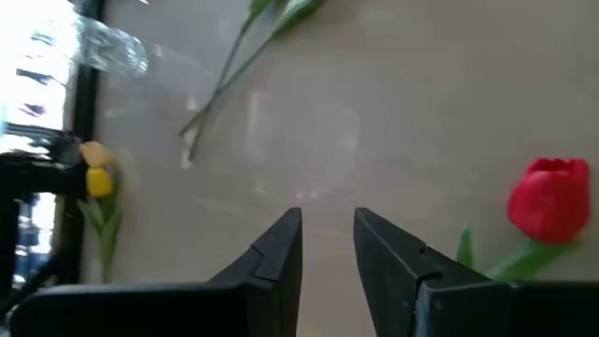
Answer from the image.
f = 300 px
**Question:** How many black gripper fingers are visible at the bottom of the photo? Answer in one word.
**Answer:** Two

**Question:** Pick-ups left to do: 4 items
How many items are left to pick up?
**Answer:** 4 items

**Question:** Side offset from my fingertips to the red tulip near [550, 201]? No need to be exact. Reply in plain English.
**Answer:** Approximately 12 cm to the right.

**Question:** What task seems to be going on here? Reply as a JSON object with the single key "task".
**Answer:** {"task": "picking up flowers from a table"}

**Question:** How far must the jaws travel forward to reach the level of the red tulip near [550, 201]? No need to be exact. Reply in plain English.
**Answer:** Close to 5 cm.

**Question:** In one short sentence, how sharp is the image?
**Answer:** The image is rather soft and blurry.

